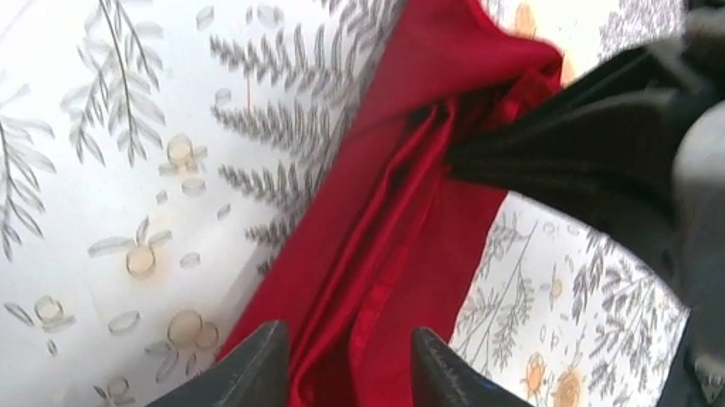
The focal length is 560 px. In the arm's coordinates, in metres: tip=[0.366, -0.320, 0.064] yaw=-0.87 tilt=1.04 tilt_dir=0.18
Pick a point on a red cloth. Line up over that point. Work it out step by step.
Red cloth: pixel (378, 264)
Where the gripper would land: (347, 337)
Error right in the image ≈ 0.037 m
Error up in the image ≈ 0.019 m
Image right, in the arm's axes = (cos(yaw), sin(yaw)) = (cos(-0.87), sin(-0.87)) = (0.645, -0.764)
Image up, in the arm's axes = (-sin(yaw), cos(yaw)) = (0.764, 0.645)
Move = error right × image right + error up × image up = 0.037 × (0.645, -0.764) + 0.019 × (0.764, 0.645) = (0.038, -0.016) m
New position = tip + move = (0.366, -0.320) + (0.038, -0.016) = (0.404, -0.336) m
Length of the move = √(0.038² + (-0.016)²) = 0.041 m
Lined up to begin with (within 0.02 m)? 0.041 ≥ 0.02, so no
